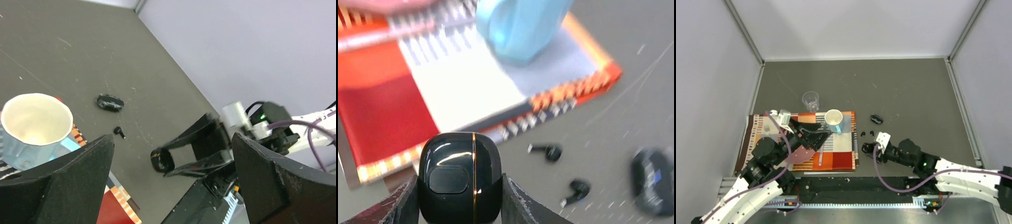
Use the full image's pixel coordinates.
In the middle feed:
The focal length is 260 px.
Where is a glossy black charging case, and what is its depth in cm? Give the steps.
Pixel: (455, 175)
Edge pixels: (418, 181), (501, 181)
Size in pixels = 501 - 418 = 83 px
Real size ~ 4.3 cm
Depth = focal length * real size / size in pixels = 260 * 4.3 / 83 = 13.5 cm
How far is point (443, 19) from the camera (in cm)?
32.1
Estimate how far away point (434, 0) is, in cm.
32.1
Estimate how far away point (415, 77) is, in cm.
28.3
